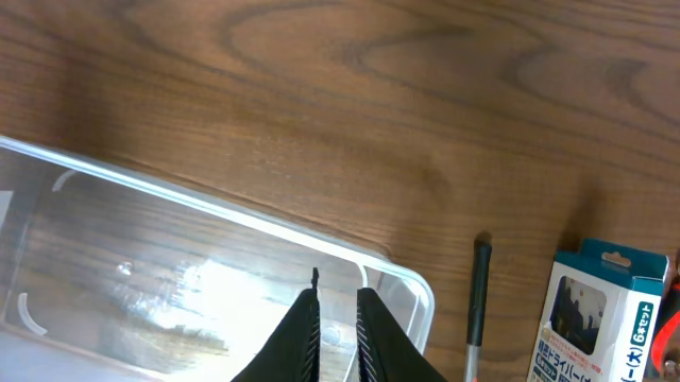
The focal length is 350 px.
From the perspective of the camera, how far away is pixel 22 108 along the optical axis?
0.284m

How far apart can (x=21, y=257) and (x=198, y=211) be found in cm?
15.4

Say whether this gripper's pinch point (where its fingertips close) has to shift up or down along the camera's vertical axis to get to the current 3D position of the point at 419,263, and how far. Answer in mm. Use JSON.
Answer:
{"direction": "down", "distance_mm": 28}

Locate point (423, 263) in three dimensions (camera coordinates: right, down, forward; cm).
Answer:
(7.3, 6.3, 29.1)

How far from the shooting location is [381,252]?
290 mm

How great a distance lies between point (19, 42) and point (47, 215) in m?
0.144

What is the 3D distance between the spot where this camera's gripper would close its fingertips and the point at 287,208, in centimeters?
19.9

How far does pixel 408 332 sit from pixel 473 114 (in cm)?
19.2

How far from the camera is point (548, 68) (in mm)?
286

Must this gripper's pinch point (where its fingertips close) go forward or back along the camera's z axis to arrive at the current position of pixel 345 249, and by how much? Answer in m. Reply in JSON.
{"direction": "forward", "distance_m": 0.195}

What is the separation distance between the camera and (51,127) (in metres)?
0.285

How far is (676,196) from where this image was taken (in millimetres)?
290

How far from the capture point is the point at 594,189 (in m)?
0.290

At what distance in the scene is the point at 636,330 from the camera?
21.4cm

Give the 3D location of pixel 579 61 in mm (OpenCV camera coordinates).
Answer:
(203, -108, 286)

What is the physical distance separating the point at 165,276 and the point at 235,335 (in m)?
0.078

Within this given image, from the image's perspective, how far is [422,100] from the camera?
0.939 feet

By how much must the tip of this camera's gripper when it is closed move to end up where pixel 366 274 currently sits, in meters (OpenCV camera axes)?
(0.025, 0.037, 0.196)

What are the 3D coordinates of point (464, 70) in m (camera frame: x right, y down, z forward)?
(0.106, -0.099, 0.286)

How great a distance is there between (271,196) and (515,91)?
0.729 feet

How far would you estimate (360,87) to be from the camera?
285mm

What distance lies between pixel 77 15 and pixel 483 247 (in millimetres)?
385
